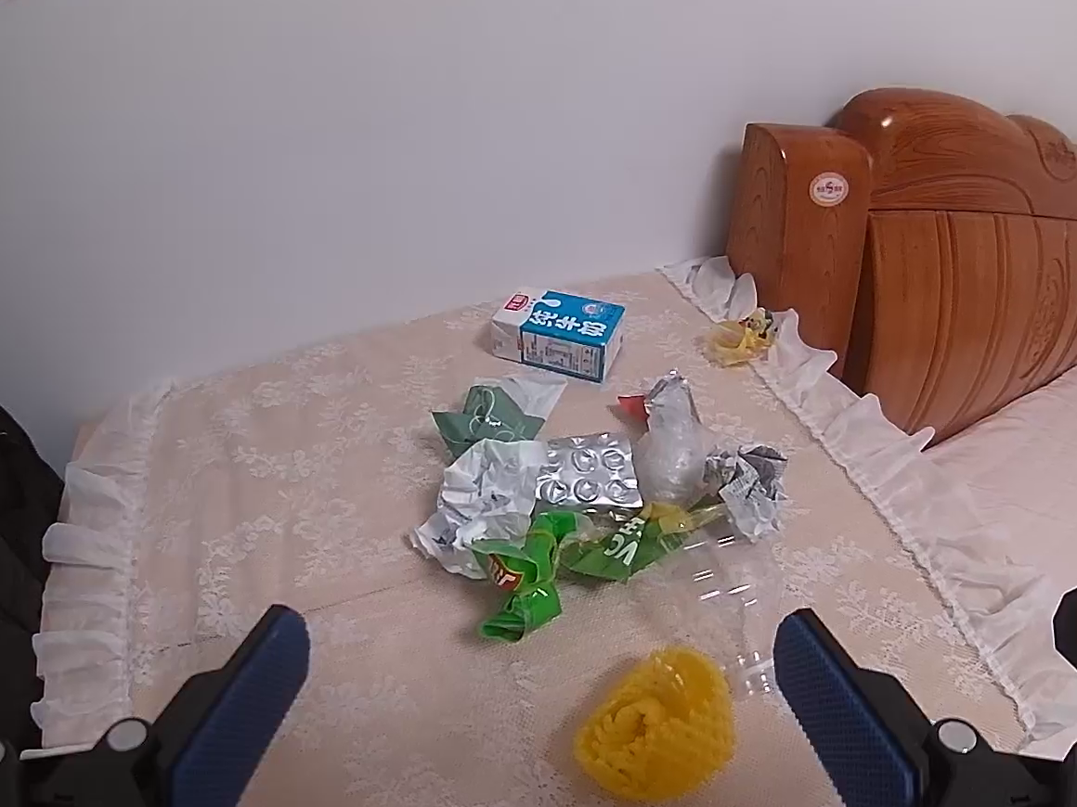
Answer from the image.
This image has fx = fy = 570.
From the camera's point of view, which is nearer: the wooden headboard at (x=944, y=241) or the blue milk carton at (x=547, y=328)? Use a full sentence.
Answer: In the depth comparison of the wooden headboard at (x=944, y=241) and the blue milk carton at (x=547, y=328), the closer one is the blue milk carton.
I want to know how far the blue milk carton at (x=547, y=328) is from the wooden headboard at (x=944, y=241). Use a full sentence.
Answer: The 3D distance between the blue milk carton at (x=547, y=328) and the wooden headboard at (x=944, y=241) comes to 563 mm.
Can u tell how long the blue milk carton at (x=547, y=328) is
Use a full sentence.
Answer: End to end, the blue milk carton at (x=547, y=328) spans about 112 mm.
